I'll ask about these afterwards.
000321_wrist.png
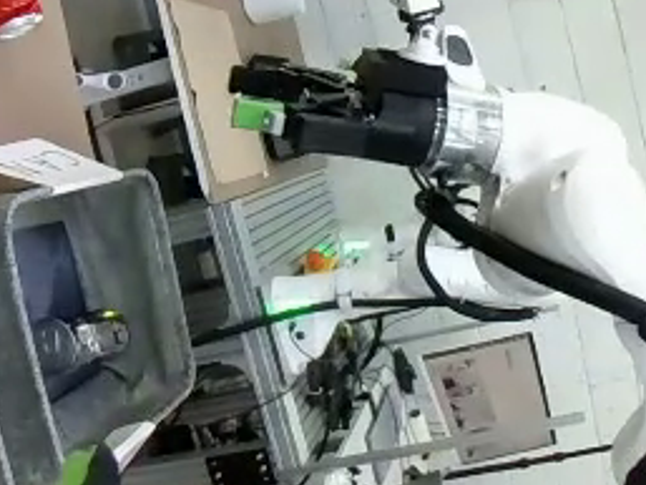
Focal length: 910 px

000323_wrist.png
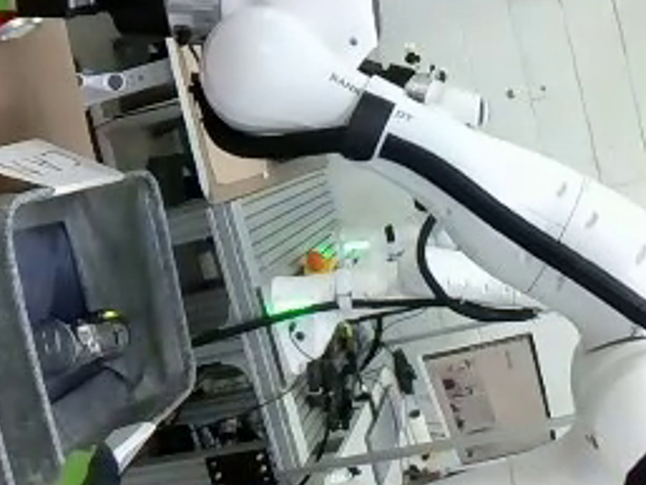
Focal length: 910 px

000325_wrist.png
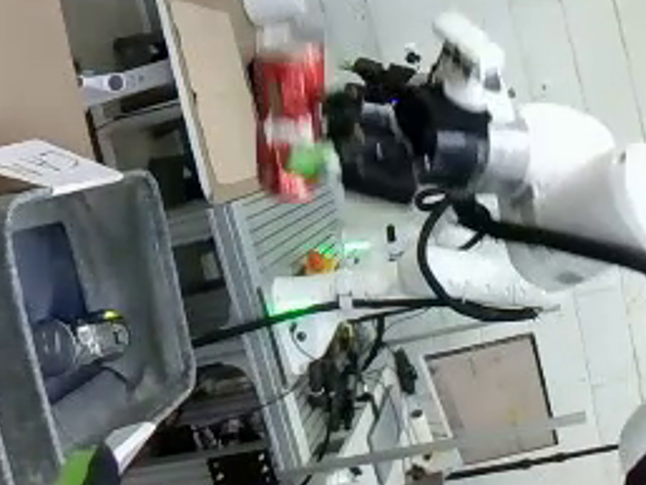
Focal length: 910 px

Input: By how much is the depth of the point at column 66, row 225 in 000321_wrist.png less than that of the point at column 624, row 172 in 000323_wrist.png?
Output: 77.6 in
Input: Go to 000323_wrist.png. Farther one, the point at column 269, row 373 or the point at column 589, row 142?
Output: the point at column 589, row 142
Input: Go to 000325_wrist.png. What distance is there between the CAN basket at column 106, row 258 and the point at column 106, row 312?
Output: 2.0 in
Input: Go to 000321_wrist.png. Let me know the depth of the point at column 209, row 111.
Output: 69.5 in
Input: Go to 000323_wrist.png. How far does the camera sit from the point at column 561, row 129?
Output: 109.1 in
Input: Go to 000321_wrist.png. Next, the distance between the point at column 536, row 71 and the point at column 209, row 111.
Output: 53.0 in
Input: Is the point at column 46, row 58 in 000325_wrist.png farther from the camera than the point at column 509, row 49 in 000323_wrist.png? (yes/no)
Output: no
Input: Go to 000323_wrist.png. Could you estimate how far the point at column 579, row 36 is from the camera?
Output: 106.2 in
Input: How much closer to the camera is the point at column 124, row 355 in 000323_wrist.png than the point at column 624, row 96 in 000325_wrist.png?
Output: 73.6 in
